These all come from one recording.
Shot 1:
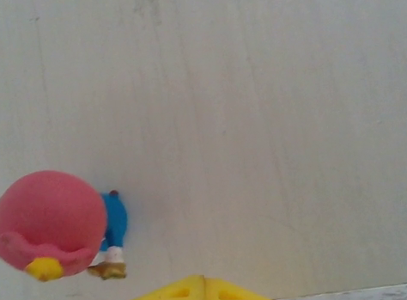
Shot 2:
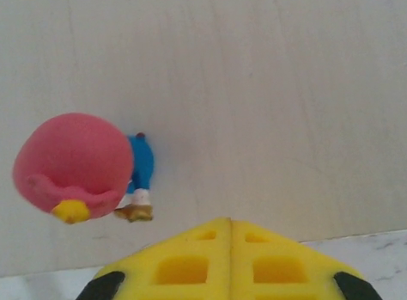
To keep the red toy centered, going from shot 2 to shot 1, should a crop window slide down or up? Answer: Down
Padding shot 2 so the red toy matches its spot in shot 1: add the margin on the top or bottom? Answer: Top
